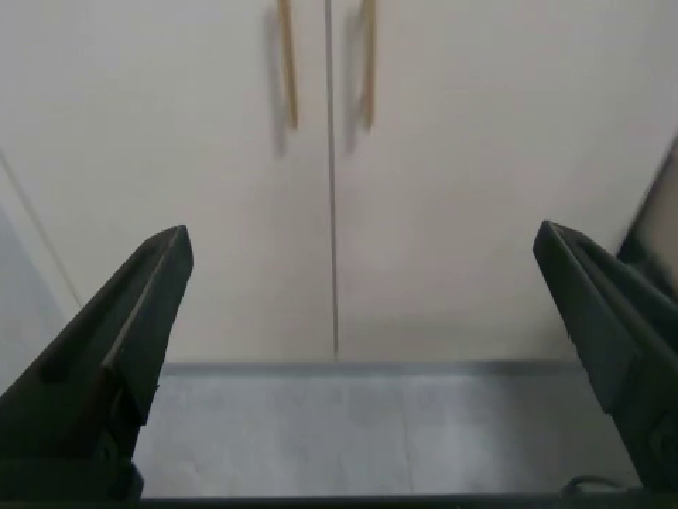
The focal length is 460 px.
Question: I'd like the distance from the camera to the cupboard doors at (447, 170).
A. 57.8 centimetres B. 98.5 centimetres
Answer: A

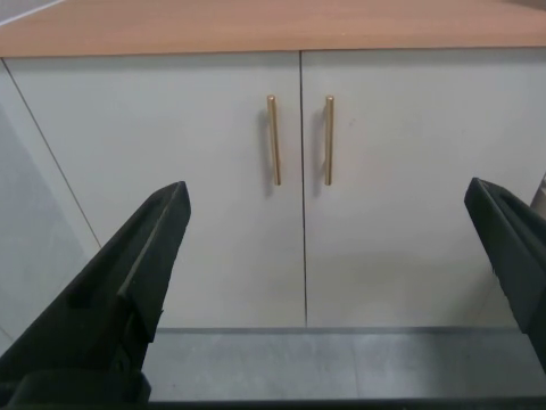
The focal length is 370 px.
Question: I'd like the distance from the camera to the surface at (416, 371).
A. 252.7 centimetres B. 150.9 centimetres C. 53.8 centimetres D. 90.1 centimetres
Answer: D

